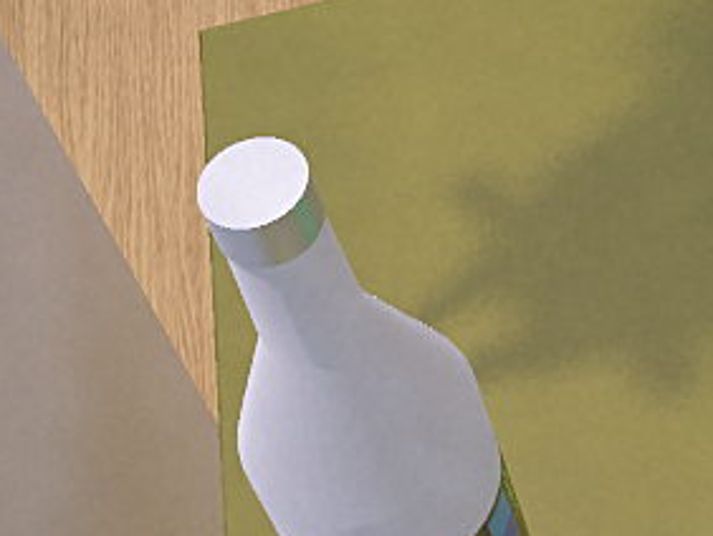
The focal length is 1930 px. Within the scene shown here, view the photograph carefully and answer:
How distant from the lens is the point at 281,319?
522mm

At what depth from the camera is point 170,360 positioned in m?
1.19

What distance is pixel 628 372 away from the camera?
31.35 inches

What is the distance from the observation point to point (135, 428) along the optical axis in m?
1.07

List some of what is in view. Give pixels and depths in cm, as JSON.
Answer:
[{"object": "bottle", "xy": [385, 481], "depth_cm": 55.8}]

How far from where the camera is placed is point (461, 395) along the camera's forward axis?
0.57 metres

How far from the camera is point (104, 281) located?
3.540ft
